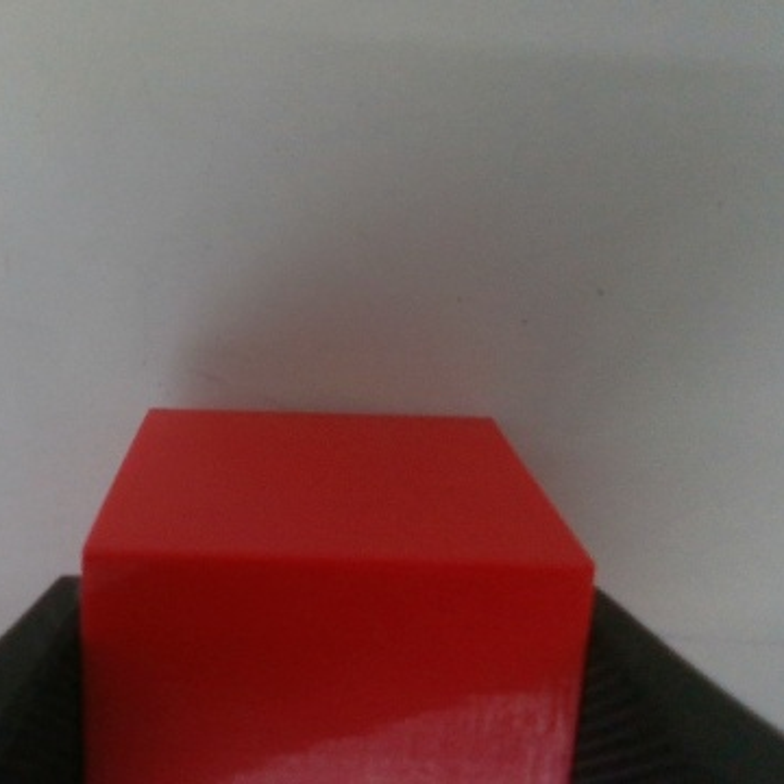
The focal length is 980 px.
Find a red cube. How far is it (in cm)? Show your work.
Location: (340, 569)
Edges: (81, 596), (591, 596)
Size in the image = 591 - 81 = 510 px
True size ≈ 5.0 cm
Distance from the camera = focal length × true size / size in the image = 980 × 5.0 / 510 = 9.6 cm
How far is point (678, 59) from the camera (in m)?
0.12
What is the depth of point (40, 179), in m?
0.14
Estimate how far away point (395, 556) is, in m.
0.10
